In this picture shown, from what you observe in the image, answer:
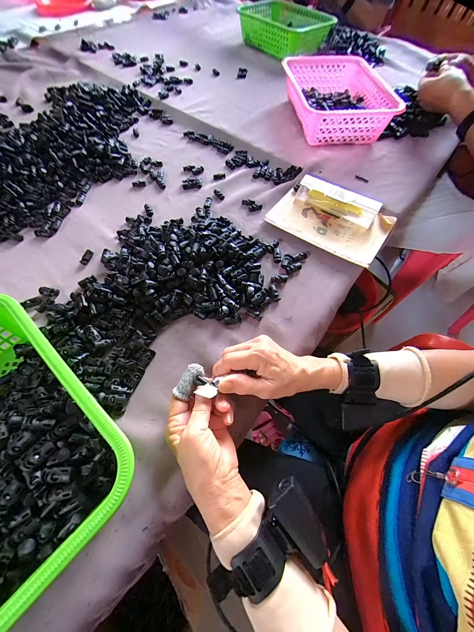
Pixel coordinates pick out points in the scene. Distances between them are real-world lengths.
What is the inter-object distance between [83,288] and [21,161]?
32.9 cm

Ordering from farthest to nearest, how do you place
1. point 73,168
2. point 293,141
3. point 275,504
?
point 293,141 > point 73,168 > point 275,504

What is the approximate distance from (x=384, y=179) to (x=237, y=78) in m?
0.575

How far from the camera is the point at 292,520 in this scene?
227 millimetres

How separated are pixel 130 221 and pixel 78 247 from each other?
0.337 ft

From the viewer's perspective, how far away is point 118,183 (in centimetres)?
52.6

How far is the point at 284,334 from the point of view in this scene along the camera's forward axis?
36.6 centimetres

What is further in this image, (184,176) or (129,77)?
(129,77)

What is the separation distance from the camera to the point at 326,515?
0.316 m

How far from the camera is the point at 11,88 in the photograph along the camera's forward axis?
27.67 inches

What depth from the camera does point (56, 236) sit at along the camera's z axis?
0.449 metres

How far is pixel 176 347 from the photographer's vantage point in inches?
13.91

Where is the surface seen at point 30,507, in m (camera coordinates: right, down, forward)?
(-0.193, 0.179, 0.227)

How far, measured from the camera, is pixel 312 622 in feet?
0.636

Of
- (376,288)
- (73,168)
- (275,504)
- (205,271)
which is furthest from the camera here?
(376,288)

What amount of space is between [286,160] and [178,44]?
2.305 ft

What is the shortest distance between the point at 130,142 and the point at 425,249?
32.82 inches

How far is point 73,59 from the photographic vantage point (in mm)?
772

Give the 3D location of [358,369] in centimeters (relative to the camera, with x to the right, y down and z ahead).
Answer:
(15.0, 6.6, 30.0)

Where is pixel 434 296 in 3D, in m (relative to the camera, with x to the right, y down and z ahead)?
(0.812, -0.081, 1.003)

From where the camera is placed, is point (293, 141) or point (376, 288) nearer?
point (293, 141)

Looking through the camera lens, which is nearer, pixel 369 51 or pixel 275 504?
pixel 275 504

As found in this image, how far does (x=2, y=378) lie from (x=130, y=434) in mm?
193
